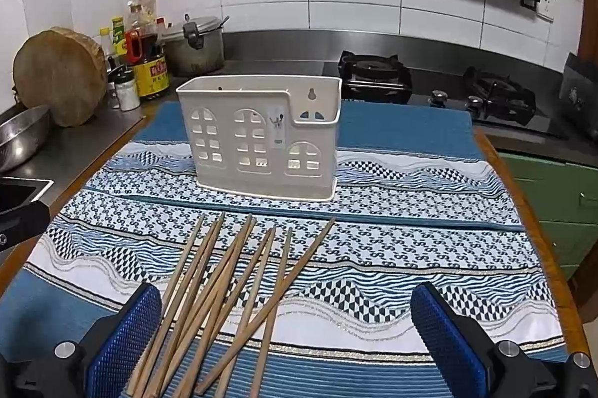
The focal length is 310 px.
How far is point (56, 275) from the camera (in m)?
0.308
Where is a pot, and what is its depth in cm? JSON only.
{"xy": [193, 45], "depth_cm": 82.3}
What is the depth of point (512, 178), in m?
0.420
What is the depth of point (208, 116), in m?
0.352
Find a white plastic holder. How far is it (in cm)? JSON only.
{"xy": [263, 135], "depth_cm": 34.7}
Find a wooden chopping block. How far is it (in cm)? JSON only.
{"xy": [60, 65], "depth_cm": 61.0}
